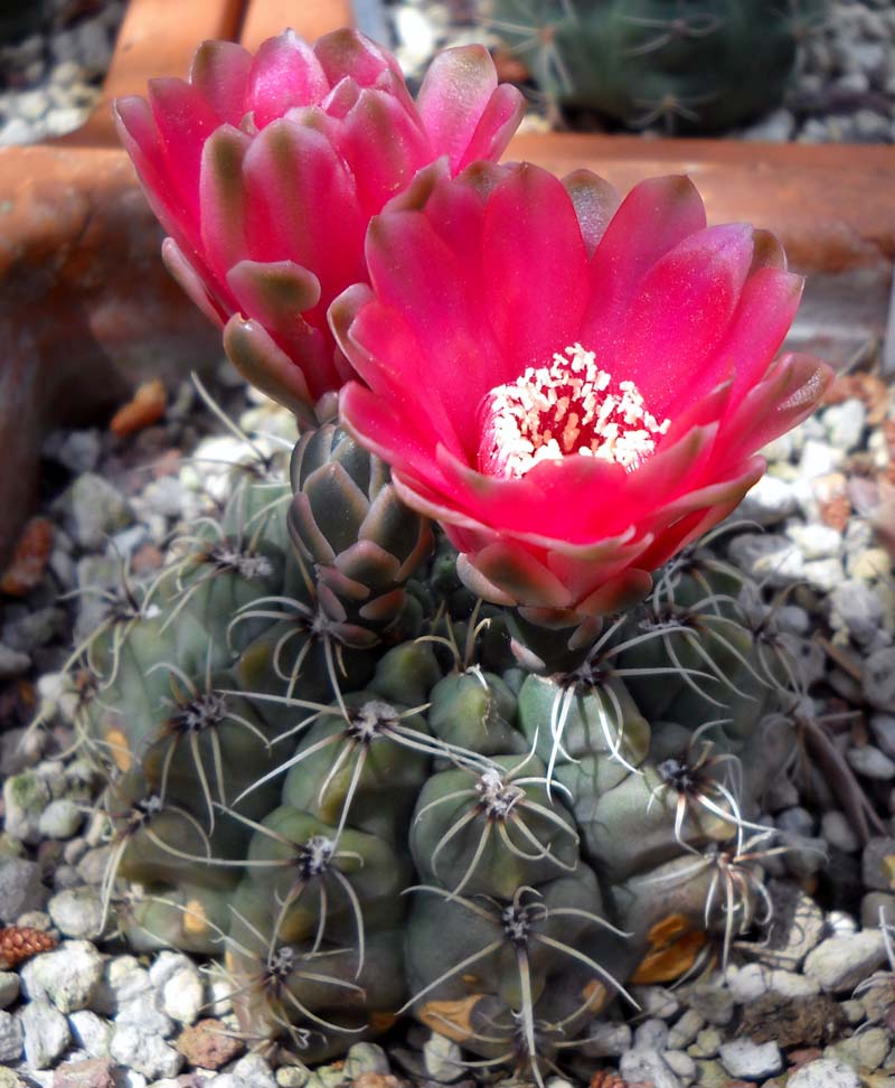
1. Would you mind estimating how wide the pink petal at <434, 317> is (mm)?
9 millimeters
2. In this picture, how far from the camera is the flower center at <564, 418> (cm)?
17.7 centimeters
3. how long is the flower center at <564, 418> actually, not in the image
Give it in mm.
17 millimeters
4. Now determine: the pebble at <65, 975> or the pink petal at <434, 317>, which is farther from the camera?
the pebble
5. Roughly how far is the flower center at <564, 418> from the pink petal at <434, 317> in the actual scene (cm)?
1.6 centimeters
